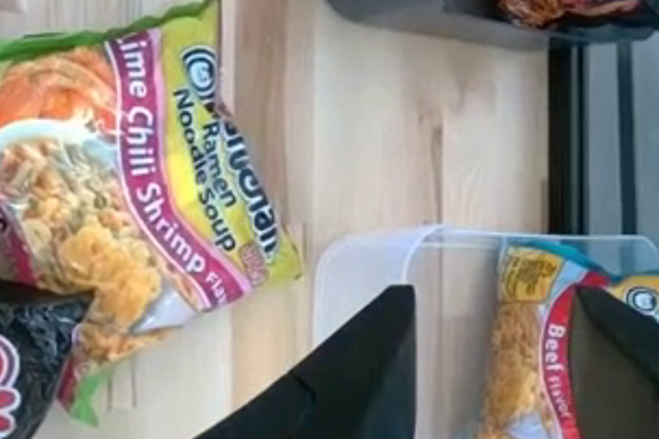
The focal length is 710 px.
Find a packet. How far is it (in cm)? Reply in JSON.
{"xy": [94, 131], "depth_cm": 25.1}
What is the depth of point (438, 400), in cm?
41.4
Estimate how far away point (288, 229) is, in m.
0.351
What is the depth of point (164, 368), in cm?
30.9
